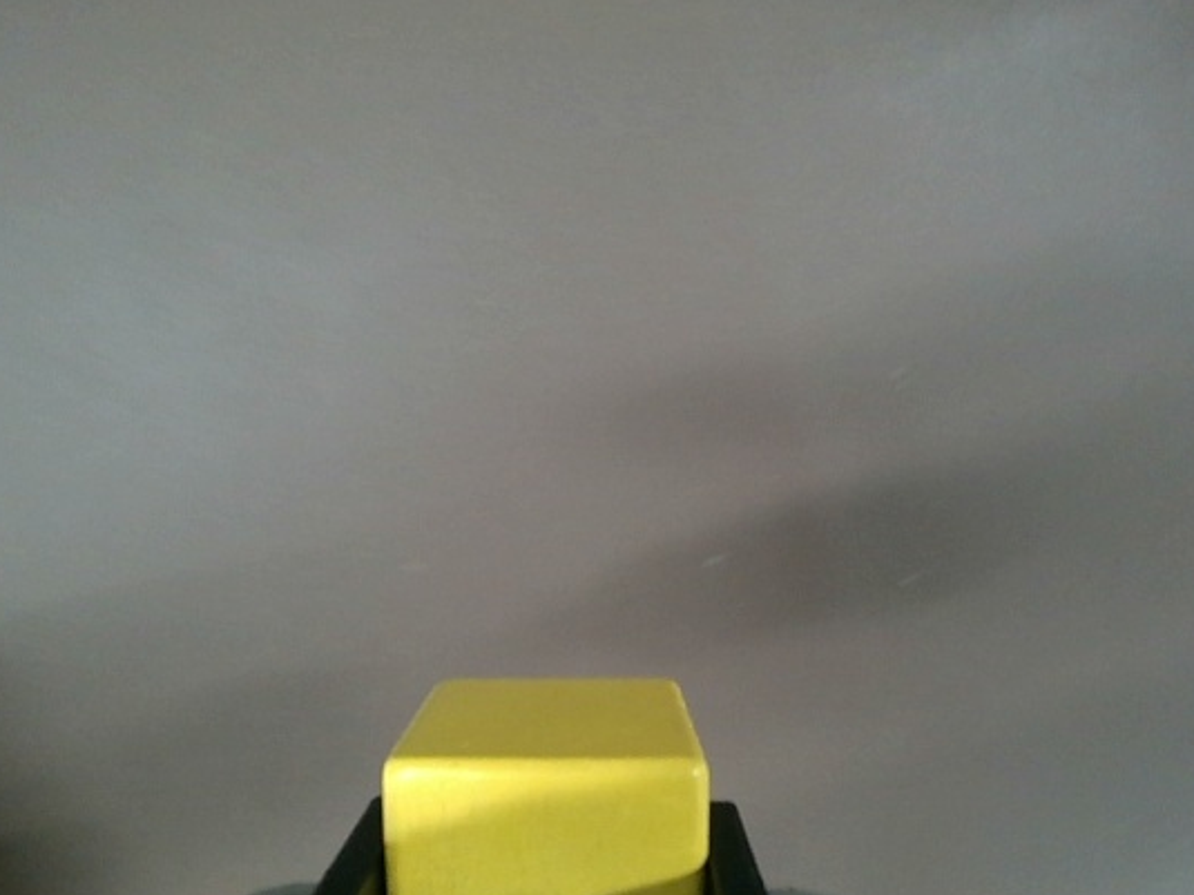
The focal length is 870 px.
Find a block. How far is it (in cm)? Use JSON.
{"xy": [545, 800], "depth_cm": 13.1}
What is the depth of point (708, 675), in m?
0.394
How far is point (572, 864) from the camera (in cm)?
13.2
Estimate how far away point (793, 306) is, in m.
0.358
